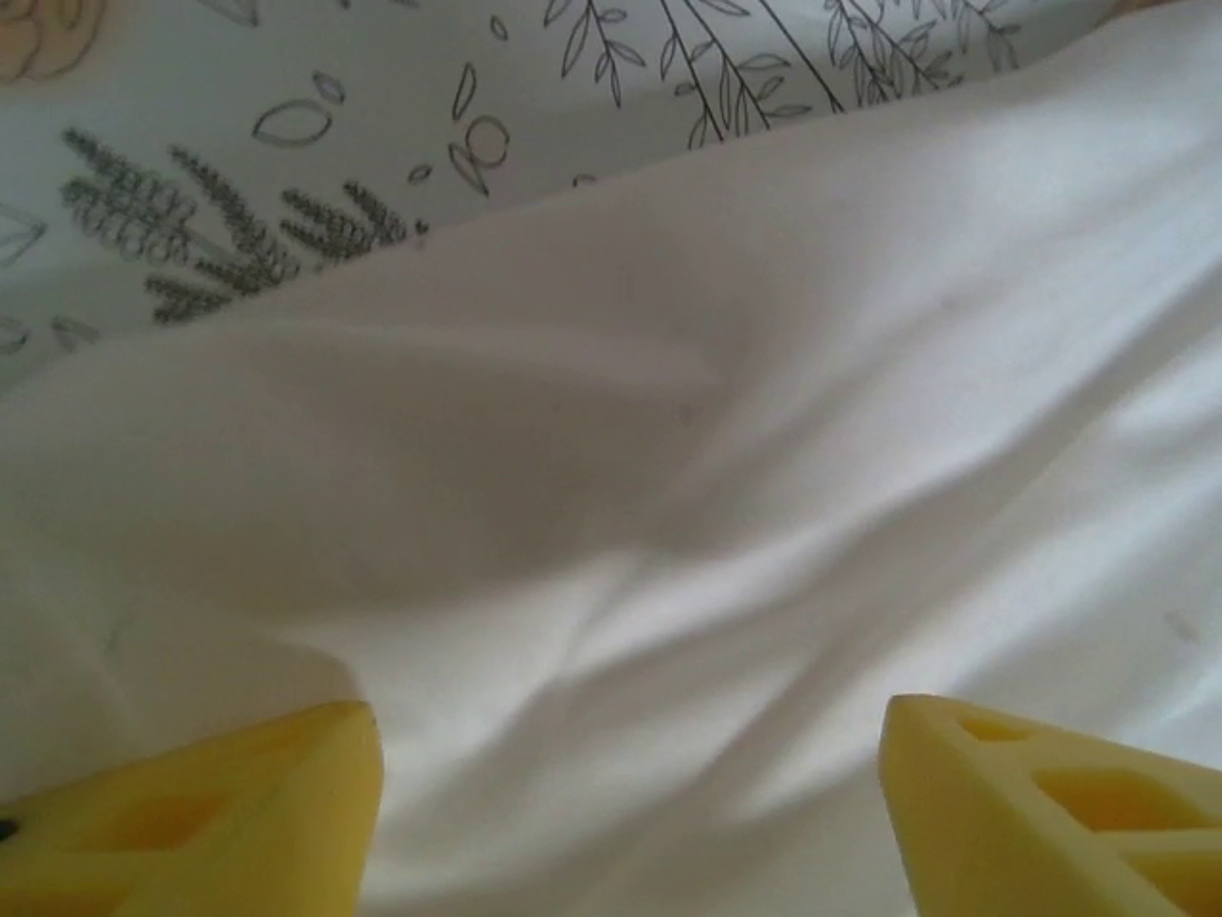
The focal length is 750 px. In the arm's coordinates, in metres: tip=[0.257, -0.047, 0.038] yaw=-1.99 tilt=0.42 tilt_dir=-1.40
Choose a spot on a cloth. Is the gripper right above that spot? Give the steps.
Cloth: at (638, 476)
Spot straight below the gripper: (579, 653)
Error right in the picture ≈ 0.010 m
Error up in the picture ≈ 0.027 m
Picture right, in the arm's axes = (cos(yaw), sin(yaw)) = (cos(-1.99), sin(-1.99)) = (-0.407, -0.913)
Picture up, in the arm's axes = (-sin(yaw), cos(yaw)) = (0.913, -0.407)
Move = error right * picture right + error up * picture up = 0.010 * (-0.407, -0.913) + 0.027 * (0.913, -0.407) = (0.021, -0.020) m
New position = tip + move = (0.257, -0.047) + (0.021, -0.020) = (0.278, -0.067) m
Length of the move = sqrt(0.021^2 + (-0.020)^2) = 0.029 m
Lined up (within 0.02 m)? 0.029 >= 0.02, so no
